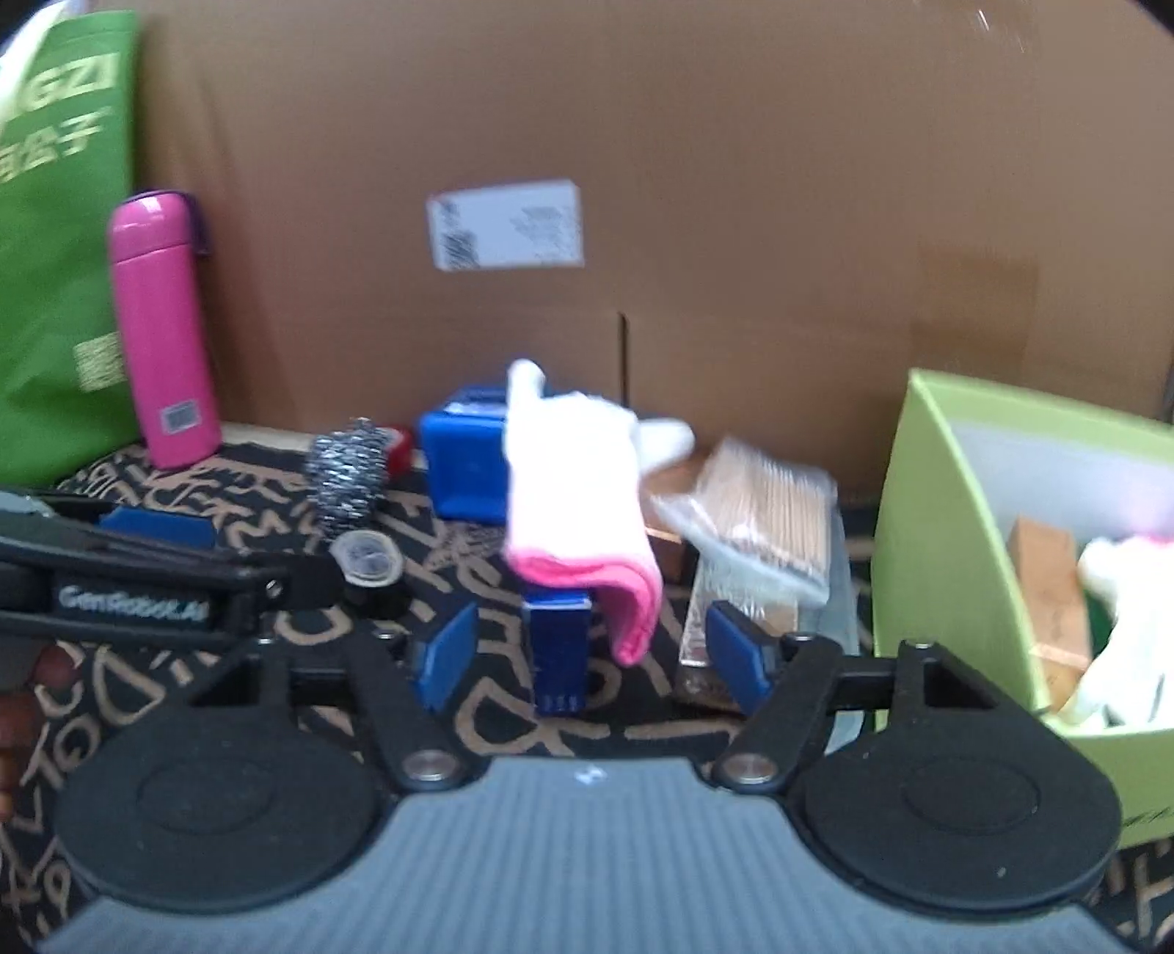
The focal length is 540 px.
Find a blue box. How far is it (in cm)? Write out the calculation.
Location: (556, 617)
Opposite edges: (527, 652), (588, 652)
Apparent size = 588 − 527 = 61 px
True size ≈ 1.8 cm
Distance = focal length × true size / apparent size = 540 × 1.8 / 61 = 15.9 cm
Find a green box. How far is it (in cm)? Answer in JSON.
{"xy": [980, 455], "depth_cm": 19.2}
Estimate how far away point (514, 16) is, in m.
0.188
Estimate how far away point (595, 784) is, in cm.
5.4
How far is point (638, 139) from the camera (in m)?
0.213
